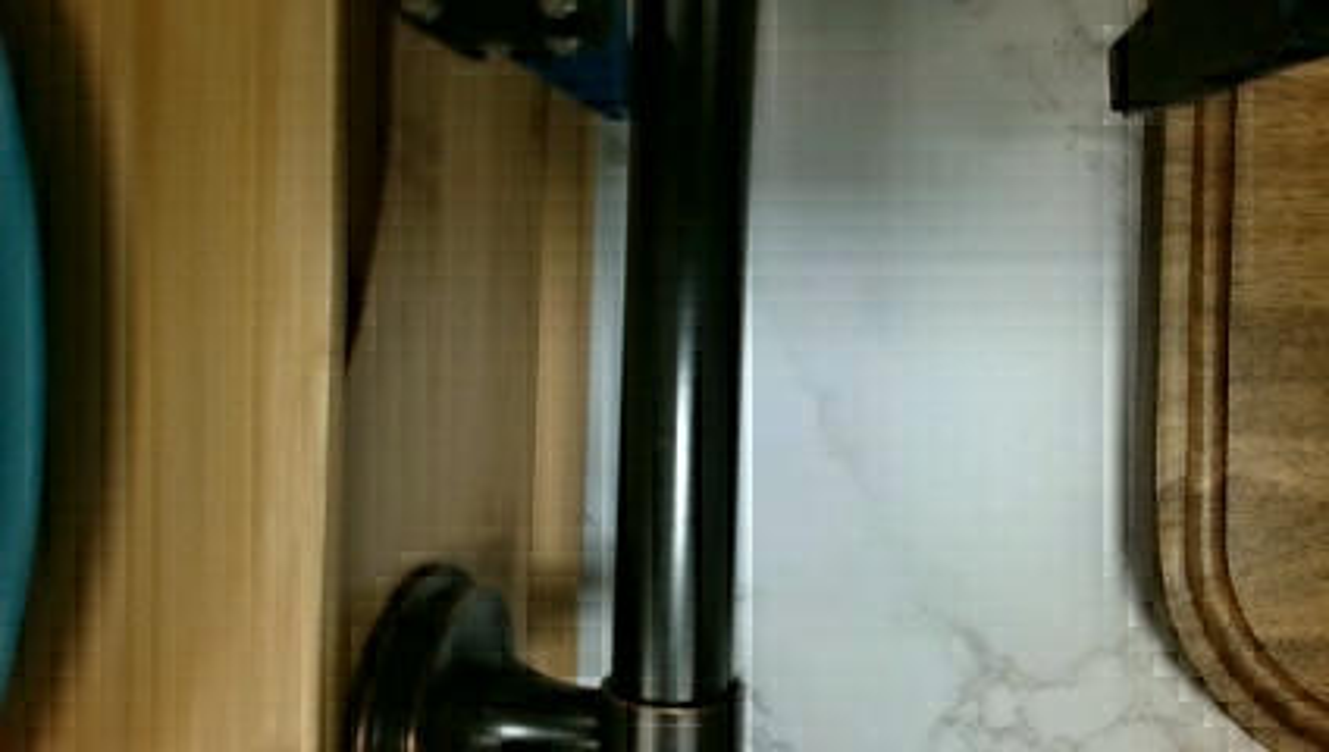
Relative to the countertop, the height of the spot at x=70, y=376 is 13.4 cm.
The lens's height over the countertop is 24.7 cm.
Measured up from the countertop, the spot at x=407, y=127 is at 9.6 cm.
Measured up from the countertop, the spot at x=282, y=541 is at 13.2 cm.
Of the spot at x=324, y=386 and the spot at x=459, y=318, the spot at x=459, y=318 is lower.
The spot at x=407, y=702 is 10.3 cm above the countertop.
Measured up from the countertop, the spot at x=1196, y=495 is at 1.5 cm.
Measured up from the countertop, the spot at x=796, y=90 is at 0.0 cm.
